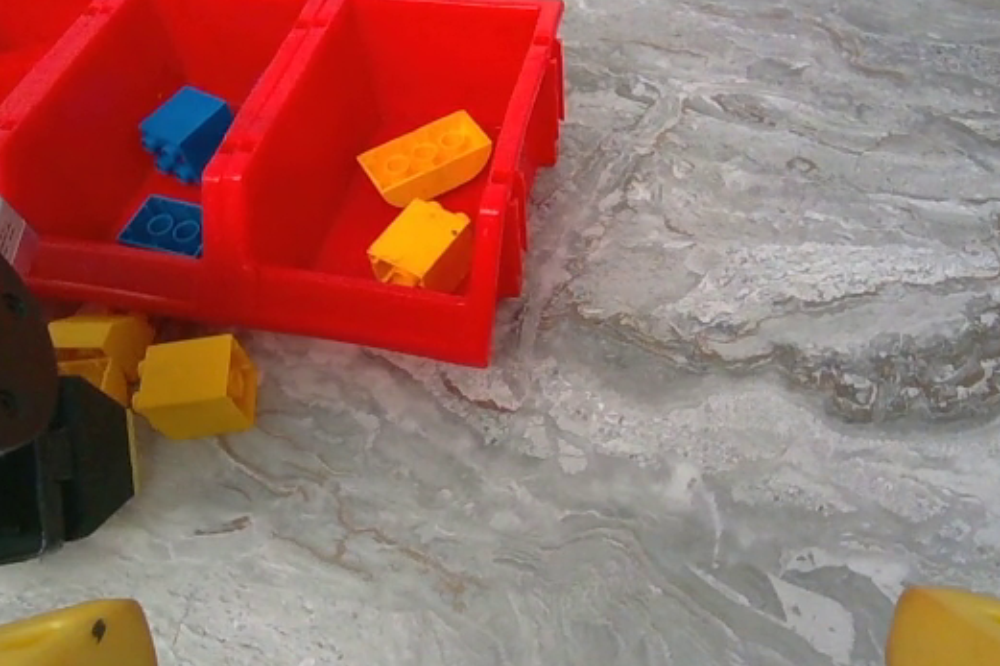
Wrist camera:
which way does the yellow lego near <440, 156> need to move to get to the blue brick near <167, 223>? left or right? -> Left.
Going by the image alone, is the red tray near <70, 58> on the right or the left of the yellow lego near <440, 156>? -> Left.
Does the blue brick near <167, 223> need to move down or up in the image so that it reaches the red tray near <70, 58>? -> Up.
